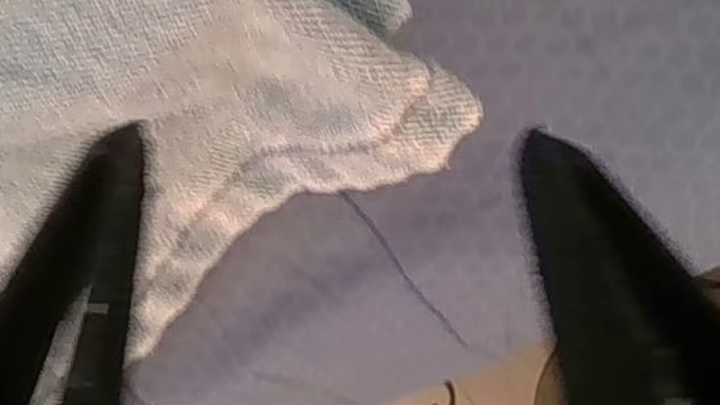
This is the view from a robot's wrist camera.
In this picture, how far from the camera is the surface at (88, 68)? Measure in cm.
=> Close to 15.2cm.
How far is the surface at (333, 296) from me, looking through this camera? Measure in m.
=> Depth: 0.251m.
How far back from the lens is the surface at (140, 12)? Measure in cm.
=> Roughly 14.6cm.
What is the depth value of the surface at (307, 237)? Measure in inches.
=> 9.3in.
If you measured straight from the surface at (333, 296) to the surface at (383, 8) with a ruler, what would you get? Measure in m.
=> Just about 0.096m.
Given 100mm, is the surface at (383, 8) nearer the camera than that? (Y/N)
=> N
